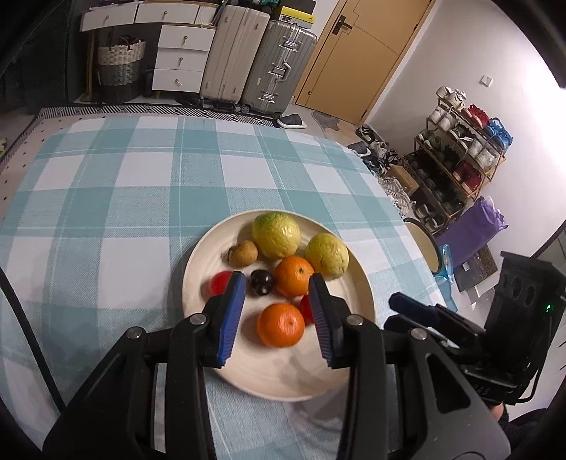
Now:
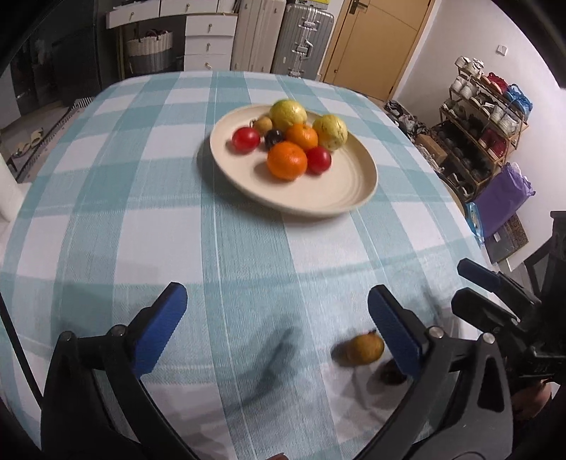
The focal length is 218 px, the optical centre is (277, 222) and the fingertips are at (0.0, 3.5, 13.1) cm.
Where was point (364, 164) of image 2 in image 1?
[360, 291]
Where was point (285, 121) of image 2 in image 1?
[274, 252]
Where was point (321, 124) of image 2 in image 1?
[319, 258]
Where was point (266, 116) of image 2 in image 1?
[250, 241]
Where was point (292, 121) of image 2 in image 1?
[284, 253]
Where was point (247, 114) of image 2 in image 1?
[228, 227]
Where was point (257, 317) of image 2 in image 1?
out of view
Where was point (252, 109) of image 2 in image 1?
[233, 220]
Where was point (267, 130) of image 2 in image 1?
[252, 267]
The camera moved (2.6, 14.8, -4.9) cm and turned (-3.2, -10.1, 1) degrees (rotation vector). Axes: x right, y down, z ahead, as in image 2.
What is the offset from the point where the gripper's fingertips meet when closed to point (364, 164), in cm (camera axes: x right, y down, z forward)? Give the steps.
Same point in image 1: (360, 291)
Lens distortion: too large to triangulate
Estimated depth ≈ 26.7 cm
Right of the camera ≈ 11.5 cm
Down from the camera ≈ -7.8 cm
Offset = (right, down, depth) - fingertips = (11.5, -7.8, 26.7) - (0.0, 3.5, 13.1) = (11.5, -11.3, 13.6) cm
Between the fingers? no
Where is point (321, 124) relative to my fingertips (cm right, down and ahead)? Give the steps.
Same point in image 1: (319, 258)
Lens distortion: too large to triangulate
Estimated depth ≈ 25.4 cm
Right of the camera ≈ 5.5 cm
Down from the camera ≈ -12.4 cm
Offset = (right, down, depth) - fingertips = (5.5, -12.4, 25.4) - (0.0, 3.5, 13.1) = (5.5, -15.9, 12.3) cm
Between the fingers? no
